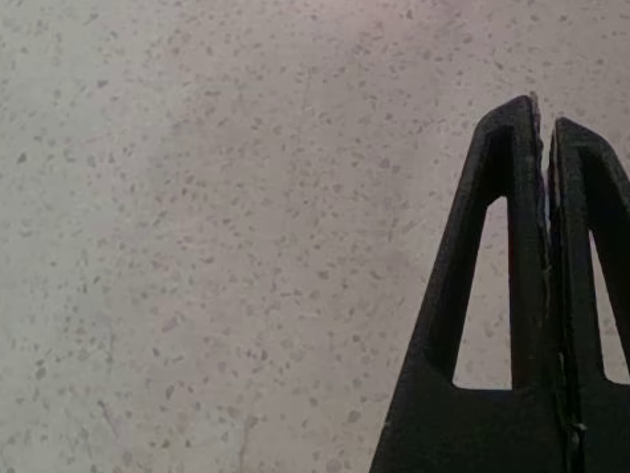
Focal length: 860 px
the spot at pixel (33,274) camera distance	0.368 meters
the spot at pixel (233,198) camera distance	0.366 meters
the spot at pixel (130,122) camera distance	0.393 meters
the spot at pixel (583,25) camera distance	0.376 meters
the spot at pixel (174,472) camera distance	0.321 meters
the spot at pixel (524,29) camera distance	0.381 meters
